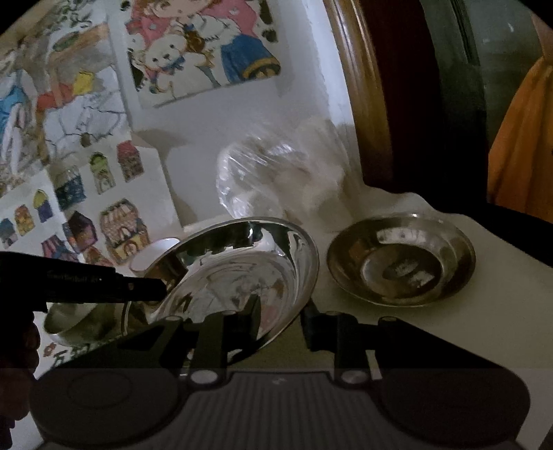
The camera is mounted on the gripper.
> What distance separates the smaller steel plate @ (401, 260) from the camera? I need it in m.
0.257 m
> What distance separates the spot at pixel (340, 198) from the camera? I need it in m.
0.299 m
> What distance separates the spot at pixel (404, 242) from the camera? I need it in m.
0.276 m
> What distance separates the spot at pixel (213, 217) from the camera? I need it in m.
0.433 m
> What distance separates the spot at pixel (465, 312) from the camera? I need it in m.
0.176 m
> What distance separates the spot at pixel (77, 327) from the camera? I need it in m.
0.210 m
